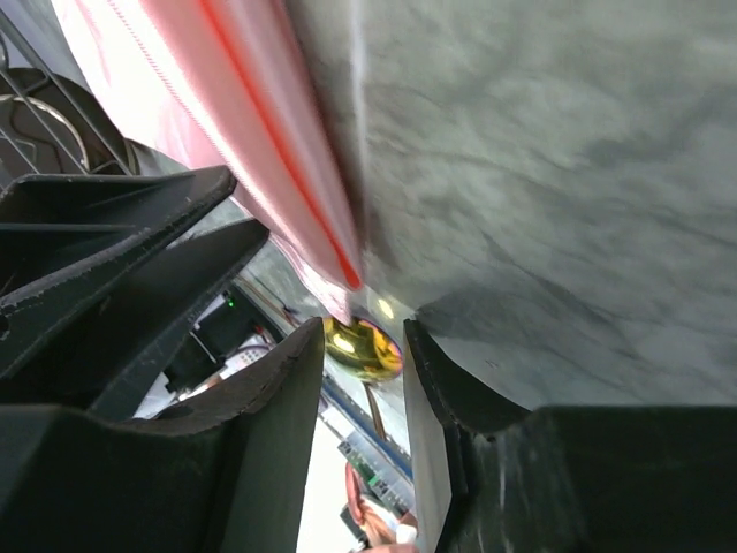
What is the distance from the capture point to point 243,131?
0.093 m

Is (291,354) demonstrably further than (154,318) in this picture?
No

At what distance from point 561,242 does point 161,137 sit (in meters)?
0.225

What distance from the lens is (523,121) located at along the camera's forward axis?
0.061m

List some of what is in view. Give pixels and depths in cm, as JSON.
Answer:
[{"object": "gold spoon", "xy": [363, 348], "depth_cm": 19.4}]

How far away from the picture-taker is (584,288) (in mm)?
73

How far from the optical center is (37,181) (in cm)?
15.7

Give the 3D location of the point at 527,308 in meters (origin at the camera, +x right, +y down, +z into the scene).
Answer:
(0.030, 0.007, 0.090)

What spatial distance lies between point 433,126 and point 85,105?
1.410 ft

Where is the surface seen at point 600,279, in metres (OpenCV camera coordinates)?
(0.034, 0.001, 0.069)

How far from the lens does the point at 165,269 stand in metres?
0.172

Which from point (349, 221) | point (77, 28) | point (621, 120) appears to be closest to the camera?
point (621, 120)

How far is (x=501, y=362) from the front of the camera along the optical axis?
0.378ft

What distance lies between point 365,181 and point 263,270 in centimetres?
23.4

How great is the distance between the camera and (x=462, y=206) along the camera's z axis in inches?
3.34

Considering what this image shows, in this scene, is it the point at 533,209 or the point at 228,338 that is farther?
the point at 228,338

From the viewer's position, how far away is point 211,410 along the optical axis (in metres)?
0.075

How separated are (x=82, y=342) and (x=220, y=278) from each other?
2.27 inches
